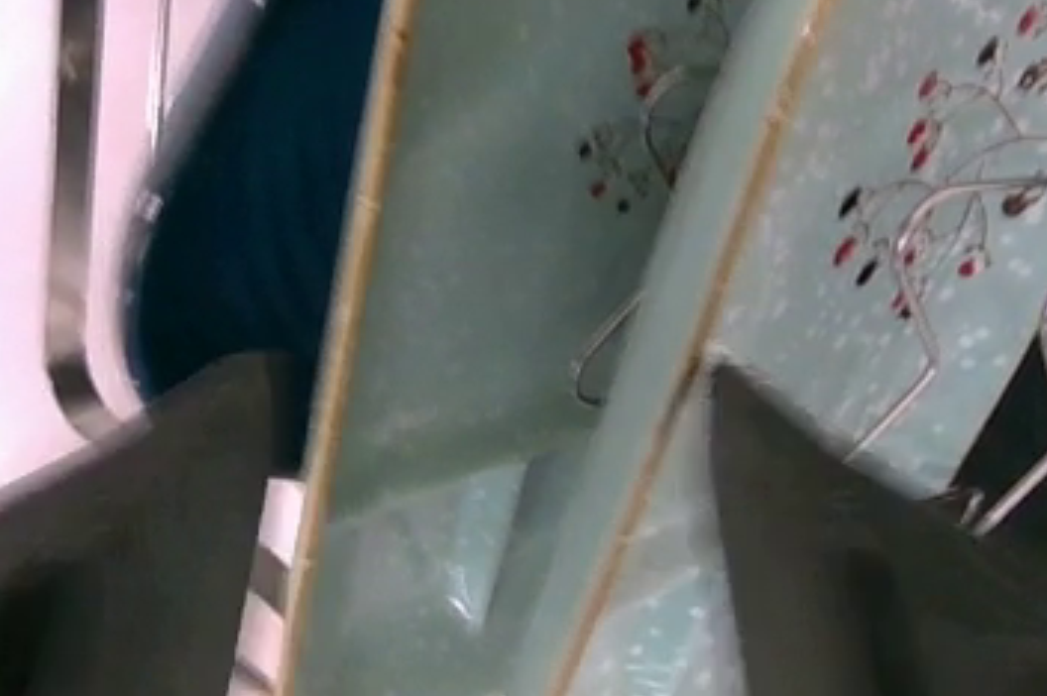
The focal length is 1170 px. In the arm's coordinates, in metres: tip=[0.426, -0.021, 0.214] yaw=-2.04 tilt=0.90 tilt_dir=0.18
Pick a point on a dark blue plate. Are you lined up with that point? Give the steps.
Dark blue plate: pixel (251, 120)
Where the gripper would land if lowered vertically: (915, 210)
Error right in the picture ≈ -0.081 m
Error up in the picture ≈ 0.027 m
Picture right, in the arm's axes = (cos(yaw), sin(yaw)) = (cos(-2.04), sin(-2.04)) = (-0.452, -0.892)
Picture up, in the arm's axes = (-sin(yaw), cos(yaw)) = (0.892, -0.452)
Move = error right × picture right + error up × picture up = -0.081 × (-0.452, -0.892) + 0.027 × (0.892, -0.452) = (0.061, 0.060) m
New position = tip + move = (0.426, -0.021) + (0.061, 0.060) = (0.487, 0.039) m
Length of the move = √(0.061² + 0.060²) = 0.086 m
Lined up (within 0.02 m)? 0.086 ≥ 0.02, so no
